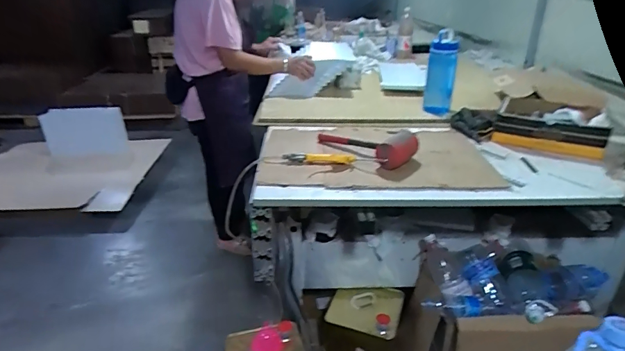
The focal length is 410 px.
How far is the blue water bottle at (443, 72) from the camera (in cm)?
148.7
